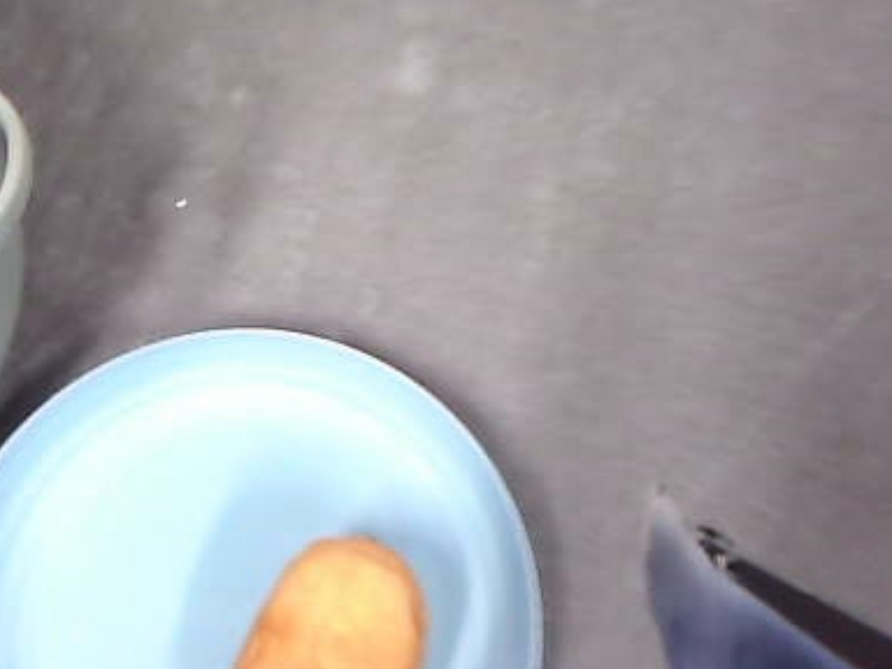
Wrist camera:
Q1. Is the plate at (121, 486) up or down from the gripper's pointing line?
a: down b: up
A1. a: down

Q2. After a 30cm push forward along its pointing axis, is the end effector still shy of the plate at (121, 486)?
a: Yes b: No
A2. b: No

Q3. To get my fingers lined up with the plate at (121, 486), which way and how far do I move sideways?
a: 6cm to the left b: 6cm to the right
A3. a: 6cm to the left

